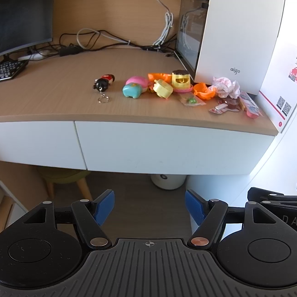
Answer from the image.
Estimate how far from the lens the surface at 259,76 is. 37.8 centimeters from the camera.
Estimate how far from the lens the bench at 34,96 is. 35.7 centimeters from the camera.
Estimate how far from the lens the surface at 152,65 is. 53.8 centimeters from the camera.
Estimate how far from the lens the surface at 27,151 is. 37.4 centimeters from the camera.
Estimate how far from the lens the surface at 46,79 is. 42.9 centimeters from the camera.
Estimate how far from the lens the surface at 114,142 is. 36.3 centimeters from the camera.
